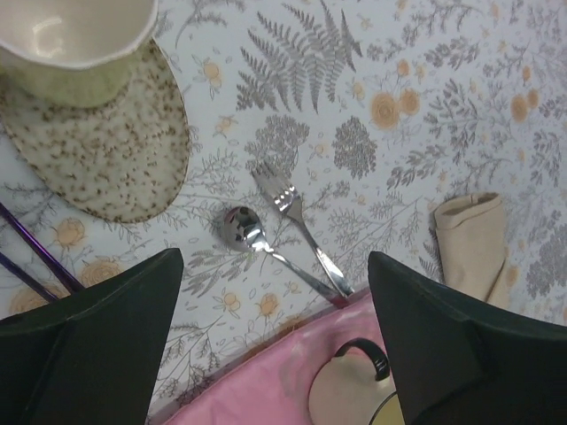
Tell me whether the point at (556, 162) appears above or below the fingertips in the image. Above
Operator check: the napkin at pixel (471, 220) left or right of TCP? Right
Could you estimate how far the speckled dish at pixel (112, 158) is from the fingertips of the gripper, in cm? Approximately 16.5 centimeters
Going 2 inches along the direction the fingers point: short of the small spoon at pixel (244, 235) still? Yes
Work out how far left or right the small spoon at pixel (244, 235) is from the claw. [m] 0.025 meters to the left
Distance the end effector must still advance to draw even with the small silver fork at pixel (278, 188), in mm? Approximately 139 millimeters
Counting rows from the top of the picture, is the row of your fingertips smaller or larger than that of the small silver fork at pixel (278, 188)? Larger
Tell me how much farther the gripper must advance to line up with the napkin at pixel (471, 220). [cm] Approximately 17.6 centimeters
